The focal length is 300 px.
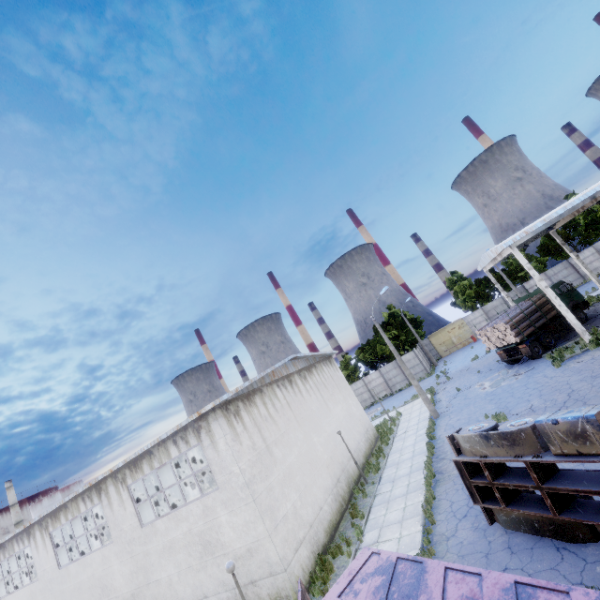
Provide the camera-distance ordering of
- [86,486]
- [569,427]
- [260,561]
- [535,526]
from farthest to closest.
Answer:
[86,486] → [260,561] → [535,526] → [569,427]

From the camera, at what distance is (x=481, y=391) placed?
73.7ft

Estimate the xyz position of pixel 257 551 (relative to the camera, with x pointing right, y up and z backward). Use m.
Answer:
(-1.69, -9.96, -11.87)

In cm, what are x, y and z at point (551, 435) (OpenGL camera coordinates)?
(630, -339, -750)

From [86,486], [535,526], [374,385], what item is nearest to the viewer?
[535,526]

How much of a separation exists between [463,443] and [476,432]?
1.93ft

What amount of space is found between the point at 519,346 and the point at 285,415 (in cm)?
1848

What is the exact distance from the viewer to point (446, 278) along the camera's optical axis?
59625mm

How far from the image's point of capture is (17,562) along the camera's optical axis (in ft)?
63.0

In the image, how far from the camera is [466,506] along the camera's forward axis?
445 inches

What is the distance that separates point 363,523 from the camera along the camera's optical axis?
13.9 metres

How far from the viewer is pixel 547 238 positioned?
42094mm

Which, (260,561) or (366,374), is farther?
(366,374)

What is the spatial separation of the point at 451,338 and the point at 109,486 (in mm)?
45473

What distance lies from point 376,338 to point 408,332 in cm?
494

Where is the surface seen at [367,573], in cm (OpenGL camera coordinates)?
(131, -533, -586)

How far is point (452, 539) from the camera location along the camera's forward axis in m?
10.1

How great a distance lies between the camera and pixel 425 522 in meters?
11.7

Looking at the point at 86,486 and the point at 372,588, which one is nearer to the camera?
the point at 372,588

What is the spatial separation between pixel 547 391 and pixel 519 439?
11.2 metres

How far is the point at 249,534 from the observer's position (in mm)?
12031

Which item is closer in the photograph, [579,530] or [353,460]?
[579,530]

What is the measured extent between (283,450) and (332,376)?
1078cm
